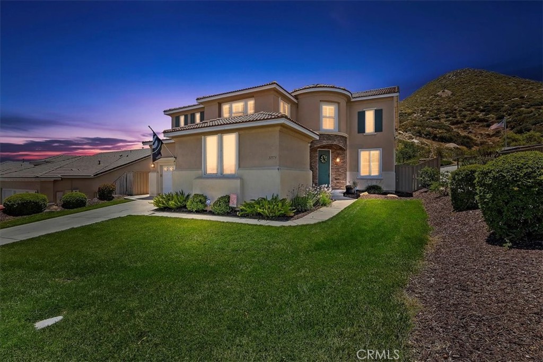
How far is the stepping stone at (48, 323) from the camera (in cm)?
303.1
